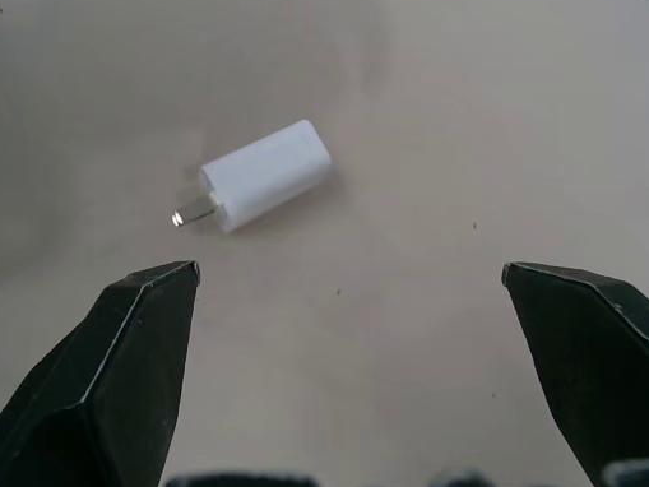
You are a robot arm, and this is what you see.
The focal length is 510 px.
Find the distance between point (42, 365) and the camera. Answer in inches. 2.4
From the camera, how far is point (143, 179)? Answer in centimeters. 19.8
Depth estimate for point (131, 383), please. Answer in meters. 0.067
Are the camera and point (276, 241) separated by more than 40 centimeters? No.
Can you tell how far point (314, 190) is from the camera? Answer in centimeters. 21.2
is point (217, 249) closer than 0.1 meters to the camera No.
